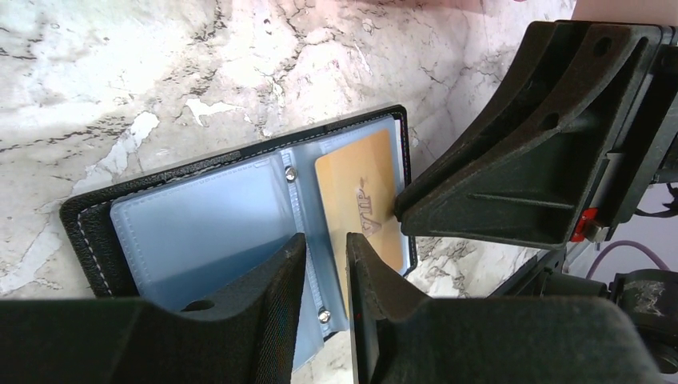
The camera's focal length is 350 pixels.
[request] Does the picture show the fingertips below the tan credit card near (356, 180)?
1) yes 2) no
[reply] 1)
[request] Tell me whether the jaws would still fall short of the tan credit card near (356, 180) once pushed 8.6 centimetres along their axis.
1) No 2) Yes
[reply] 1)
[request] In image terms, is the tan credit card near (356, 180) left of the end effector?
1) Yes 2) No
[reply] 2)
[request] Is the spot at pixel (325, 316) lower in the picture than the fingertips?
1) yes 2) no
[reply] 1)
